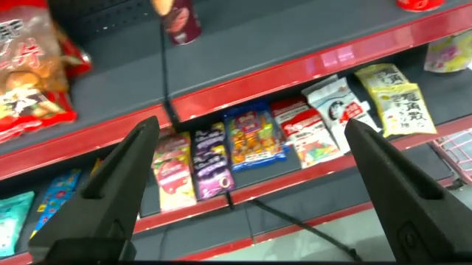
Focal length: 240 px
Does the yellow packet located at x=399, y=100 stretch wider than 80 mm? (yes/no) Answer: Yes.
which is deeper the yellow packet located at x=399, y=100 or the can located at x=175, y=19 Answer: yellow packet
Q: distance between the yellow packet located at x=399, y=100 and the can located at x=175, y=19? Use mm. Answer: 700
